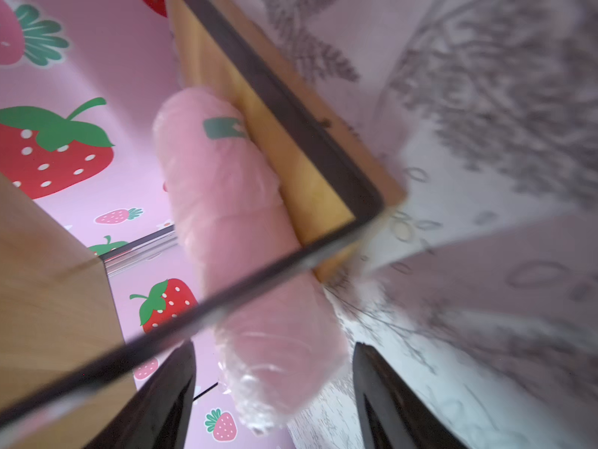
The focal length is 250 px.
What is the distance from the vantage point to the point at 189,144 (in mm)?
105

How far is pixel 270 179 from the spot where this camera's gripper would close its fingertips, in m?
0.071

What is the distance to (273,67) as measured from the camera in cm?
10.3

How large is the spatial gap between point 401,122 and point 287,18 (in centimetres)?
5.8

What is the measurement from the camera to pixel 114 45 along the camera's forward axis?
23.5cm

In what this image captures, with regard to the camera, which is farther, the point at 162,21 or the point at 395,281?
the point at 162,21

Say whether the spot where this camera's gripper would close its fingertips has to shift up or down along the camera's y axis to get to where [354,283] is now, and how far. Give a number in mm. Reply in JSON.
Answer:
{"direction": "up", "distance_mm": 23}

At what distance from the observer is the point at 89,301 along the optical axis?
234 millimetres

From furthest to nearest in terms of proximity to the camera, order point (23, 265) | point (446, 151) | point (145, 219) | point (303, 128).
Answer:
point (145, 219)
point (23, 265)
point (303, 128)
point (446, 151)

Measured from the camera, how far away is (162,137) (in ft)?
0.364

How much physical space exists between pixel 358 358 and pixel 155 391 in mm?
65

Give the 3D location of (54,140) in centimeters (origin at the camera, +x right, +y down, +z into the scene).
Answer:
(-32.0, -10.2, 29.2)

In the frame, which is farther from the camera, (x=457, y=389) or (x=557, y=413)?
(x=457, y=389)

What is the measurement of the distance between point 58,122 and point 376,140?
1.265 feet

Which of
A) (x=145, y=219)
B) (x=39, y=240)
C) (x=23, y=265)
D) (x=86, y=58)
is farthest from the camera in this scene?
(x=145, y=219)

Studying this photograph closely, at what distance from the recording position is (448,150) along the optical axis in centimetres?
6.5

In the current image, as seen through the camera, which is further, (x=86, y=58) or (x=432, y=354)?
(x=86, y=58)

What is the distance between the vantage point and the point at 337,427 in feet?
0.812

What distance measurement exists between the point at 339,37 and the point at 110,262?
0.863 metres

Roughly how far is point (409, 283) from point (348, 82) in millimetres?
66

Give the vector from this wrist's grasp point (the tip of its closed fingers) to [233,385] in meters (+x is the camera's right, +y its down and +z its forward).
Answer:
(-0.016, 0.010, 0.001)

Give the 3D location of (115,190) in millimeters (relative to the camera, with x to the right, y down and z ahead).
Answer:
(-355, -61, 445)

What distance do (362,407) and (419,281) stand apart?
0.143ft

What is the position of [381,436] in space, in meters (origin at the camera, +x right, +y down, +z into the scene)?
(0.024, 0.059, 0.080)

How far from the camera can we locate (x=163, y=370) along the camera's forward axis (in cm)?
7.4

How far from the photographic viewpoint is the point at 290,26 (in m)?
0.091

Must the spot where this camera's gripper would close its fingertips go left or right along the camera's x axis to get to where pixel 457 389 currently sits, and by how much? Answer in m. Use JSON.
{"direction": "right", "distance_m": 0.065}
